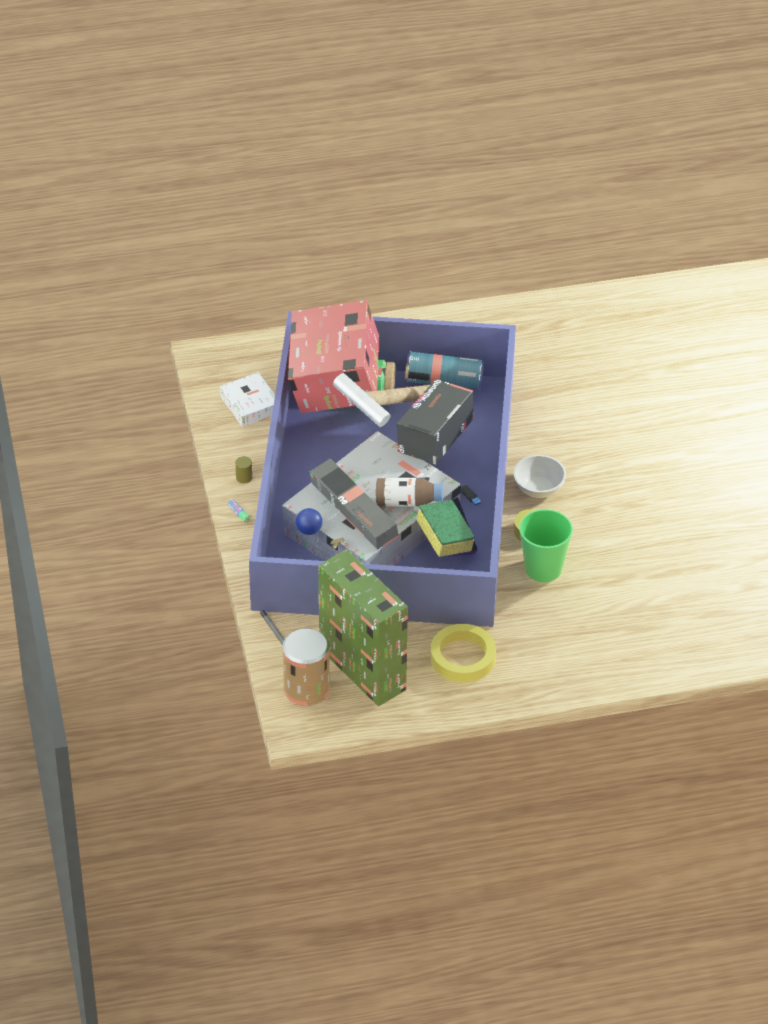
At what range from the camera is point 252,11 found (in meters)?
7.481

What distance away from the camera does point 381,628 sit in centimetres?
464.6

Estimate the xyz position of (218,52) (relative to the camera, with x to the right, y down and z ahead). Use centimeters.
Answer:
(-40.7, -113.1, 736.5)

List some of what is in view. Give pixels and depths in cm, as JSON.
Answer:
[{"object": "ball", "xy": [309, 521], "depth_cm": 491.3}, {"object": "box", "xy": [435, 421], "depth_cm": 503.3}]

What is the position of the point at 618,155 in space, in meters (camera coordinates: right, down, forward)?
(0.556, -0.846, 7.100)

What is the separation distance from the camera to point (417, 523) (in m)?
4.975

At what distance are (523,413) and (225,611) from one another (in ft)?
3.554

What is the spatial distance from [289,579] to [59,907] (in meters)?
1.054

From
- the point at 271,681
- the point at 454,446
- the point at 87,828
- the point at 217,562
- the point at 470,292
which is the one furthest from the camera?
the point at 470,292

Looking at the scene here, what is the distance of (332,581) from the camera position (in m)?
4.702

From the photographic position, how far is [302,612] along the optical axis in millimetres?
4912

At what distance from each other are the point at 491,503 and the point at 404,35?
2608 mm

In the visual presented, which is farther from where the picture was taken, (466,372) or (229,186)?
(229,186)

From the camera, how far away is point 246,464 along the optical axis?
16.726 feet

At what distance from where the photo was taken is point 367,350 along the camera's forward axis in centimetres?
510.0

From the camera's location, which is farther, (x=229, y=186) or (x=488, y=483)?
(x=229, y=186)

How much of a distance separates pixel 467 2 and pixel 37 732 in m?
2.810

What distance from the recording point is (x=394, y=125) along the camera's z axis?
7173 millimetres
